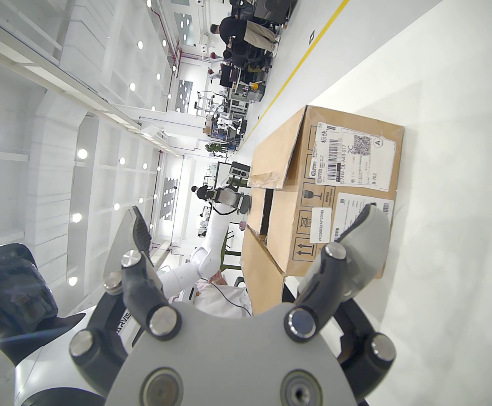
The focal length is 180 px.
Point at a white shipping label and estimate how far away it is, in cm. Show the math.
Pixel: (352, 155)
Opposite edges: (348, 186), (357, 131)
Size in the image = √((357 − 348)² + (186 − 131)²) = 56 px
Physical size ≈ 7.9 cm
Distance = focal length × physical size / size in the image = 180 × 7.9 / 56 = 25.4 cm
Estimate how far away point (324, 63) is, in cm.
170.3
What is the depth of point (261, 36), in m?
3.56
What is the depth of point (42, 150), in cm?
356.0
